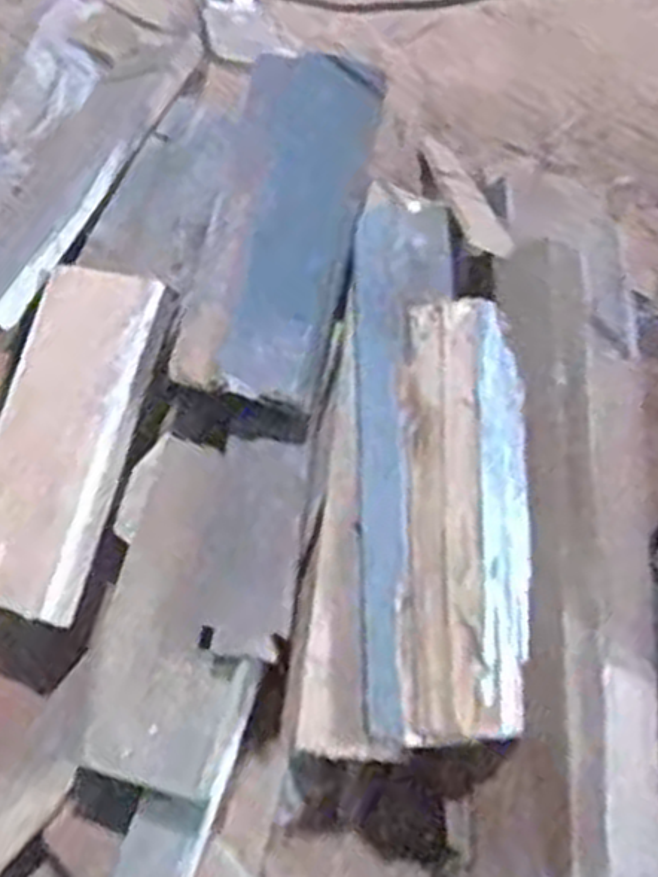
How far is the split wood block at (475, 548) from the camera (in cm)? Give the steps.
Edge pixels: (469, 297), (467, 742)
True size ≈ 33.4 cm
Apparent size = √((469 − 467)² + (742 − 297)²) = 445 px
Focal length ≈ 1170 px
Depth = focal length × true size ÷ apparent size = 1170 × 33.4 ÷ 445 = 87.8 cm
